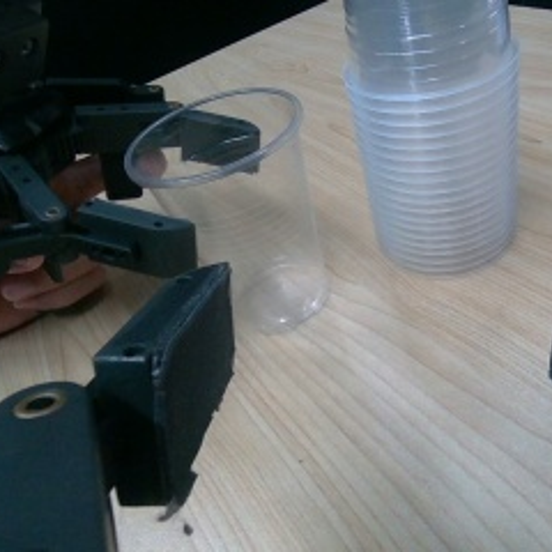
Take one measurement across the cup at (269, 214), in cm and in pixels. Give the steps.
Real span ≈ 10.3 cm
Edge pixels: (189, 105), (327, 292)
Span in pixels = sqrt((327 - 189)^2 + (292 - 105)^2) = 232 px
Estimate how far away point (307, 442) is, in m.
0.19
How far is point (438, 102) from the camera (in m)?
0.18
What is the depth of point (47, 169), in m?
0.21
